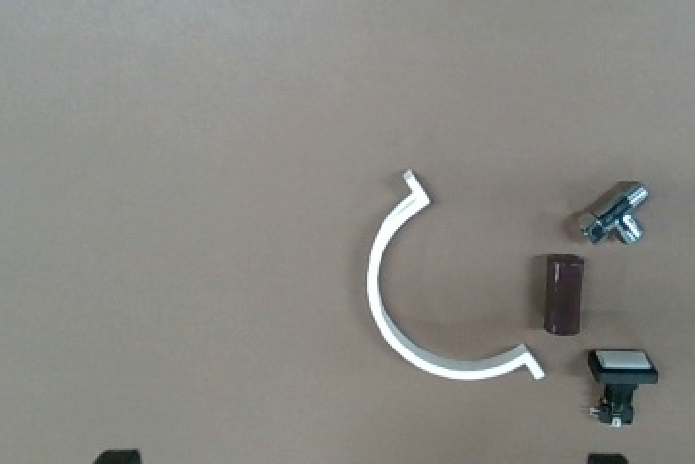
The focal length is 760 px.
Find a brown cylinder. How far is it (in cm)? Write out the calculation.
Pixel: (563, 286)
Edge pixels: (561, 335), (565, 255)
Size in pixels = √((565 − 561)² + (335 − 255)²) = 80 px
Actual size ≈ 6.5 cm
Distance = focal length × actual size / size in pixels = 760 × 6.5 / 80 = 61.8 cm
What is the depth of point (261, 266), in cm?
61.3
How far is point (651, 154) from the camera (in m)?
0.606
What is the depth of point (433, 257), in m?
0.616
